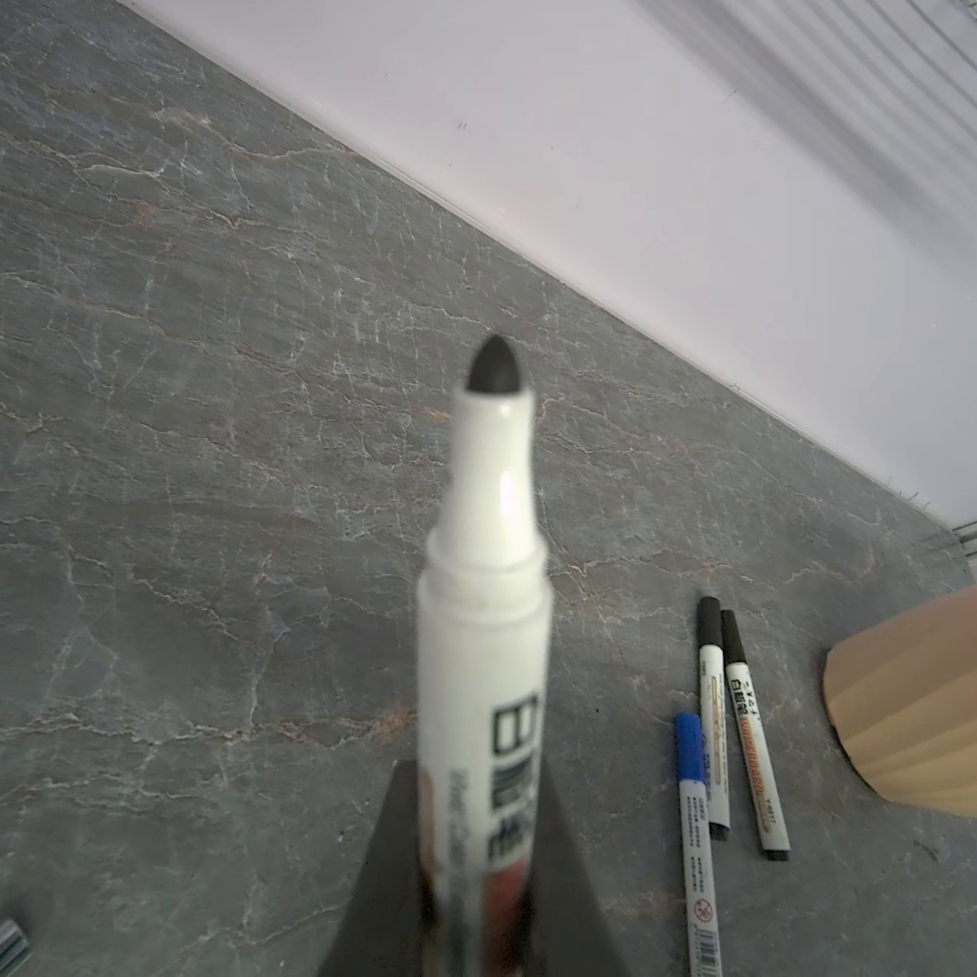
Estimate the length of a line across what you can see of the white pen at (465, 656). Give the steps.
True size ≈ 1.3 cm
Opposite edges: (418, 656), (547, 656)
Size in pixels = 547 − 418 = 129 px
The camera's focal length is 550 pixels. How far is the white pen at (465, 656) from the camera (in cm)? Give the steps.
Depth = focal length × true size ÷ size in pixels = 550 × 1.3 ÷ 129 = 5.5 cm
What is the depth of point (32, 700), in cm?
19.3
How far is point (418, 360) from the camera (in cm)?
35.5
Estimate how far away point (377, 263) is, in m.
0.374
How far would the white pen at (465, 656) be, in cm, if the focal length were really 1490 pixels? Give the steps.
Depth = focal length × true size ÷ size in pixels = 1490 × 1.3 ÷ 129 = 15.0 cm
